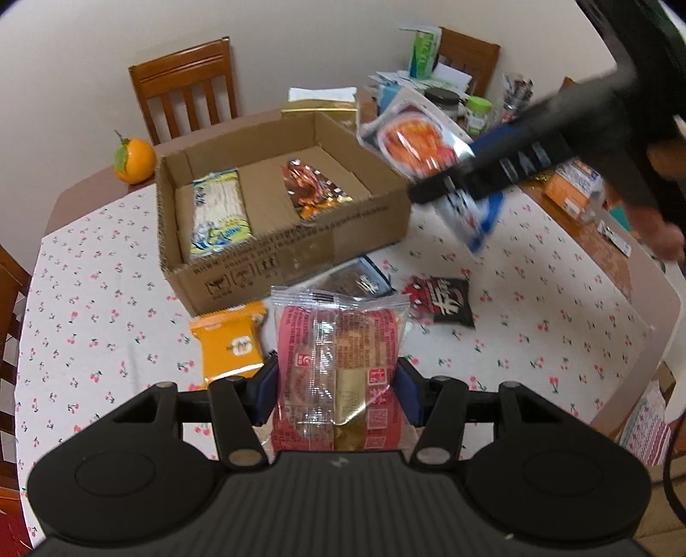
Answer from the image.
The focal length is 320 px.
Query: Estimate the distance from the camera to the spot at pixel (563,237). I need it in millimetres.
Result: 377 mm
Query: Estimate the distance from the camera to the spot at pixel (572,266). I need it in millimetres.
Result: 342 mm
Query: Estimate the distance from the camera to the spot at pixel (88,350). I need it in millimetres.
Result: 268 mm
